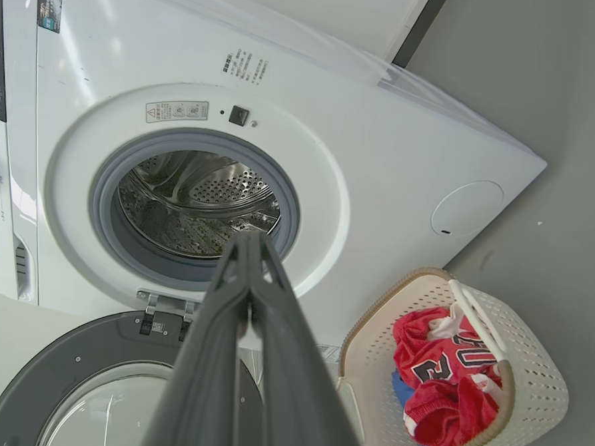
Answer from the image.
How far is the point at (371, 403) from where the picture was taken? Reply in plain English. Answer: Maybe 616 millimetres.
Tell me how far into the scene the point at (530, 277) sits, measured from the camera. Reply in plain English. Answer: That's 548 millimetres.
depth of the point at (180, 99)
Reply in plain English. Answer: Around 396 millimetres.
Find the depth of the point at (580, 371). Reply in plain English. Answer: Looks like 458 millimetres.
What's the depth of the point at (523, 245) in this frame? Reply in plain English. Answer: That's 571 millimetres.
